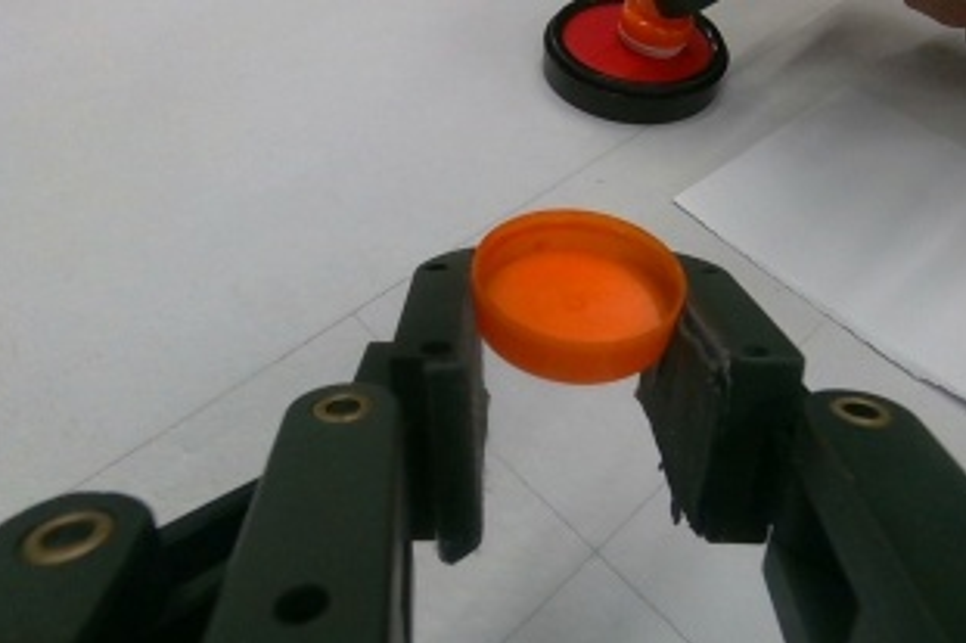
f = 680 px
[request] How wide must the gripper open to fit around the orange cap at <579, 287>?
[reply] About 32 mm
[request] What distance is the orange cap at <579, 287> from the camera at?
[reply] About 107 mm
